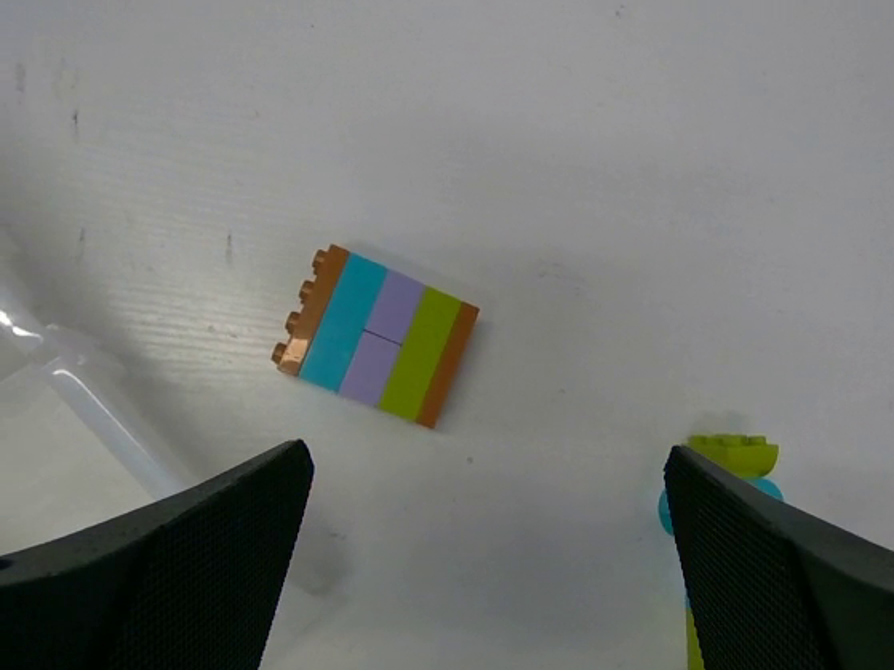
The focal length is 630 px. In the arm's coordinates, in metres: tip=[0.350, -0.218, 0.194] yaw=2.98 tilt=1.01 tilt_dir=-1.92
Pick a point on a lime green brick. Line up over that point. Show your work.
Lime green brick: pixel (424, 344)
Where the gripper would land: (398, 450)
Gap right in the picture ≈ 0.007 m
Gap up in the picture ≈ 0.051 m
Picture right, in the arm's axes = (cos(yaw), sin(yaw)) = (cos(2.98), sin(2.98)) = (-0.987, 0.161)
Picture up, in the arm's axes = (-sin(yaw), cos(yaw)) = (-0.161, -0.987)
Move = gap right × picture right + gap up × picture up = 0.007 × (-0.987, 0.161) + 0.051 × (-0.161, -0.987) = (-0.015, -0.049) m
Target = tip + move = (0.350, -0.218) + (-0.015, -0.049) = (0.335, -0.267) m
Length of the move = √((-0.015)² + (-0.049)²) = 0.051 m
Lined up before moving (within 0.02 m)? 0.051 ≥ 0.02, so no
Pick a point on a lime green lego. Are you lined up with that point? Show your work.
Lime green lego: pixel (744, 456)
Where the gripper would land: (398, 450)
Gap right in the picture ≈ 0.179 m
Gap up in the picture ≈ -0.001 m
Picture right, in the arm's axes = (cos(yaw), sin(yaw)) = (cos(2.98), sin(2.98)) = (-0.987, 0.161)
Picture up, in the arm's axes = (-sin(yaw), cos(yaw)) = (-0.161, -0.987)
Move = gap right × picture right + gap up × picture up = 0.179 × (-0.987, 0.161) + (-0.001) × (-0.161, -0.987) = (-0.177, 0.030) m
Target = tip + move = (0.350, -0.218) + (-0.177, 0.030) = (0.173, -0.188) m
Length of the move = √((-0.177)² + 0.030²) = 0.180 m
Lined up (within 0.02 m)? 0.180 ≥ 0.02, so no
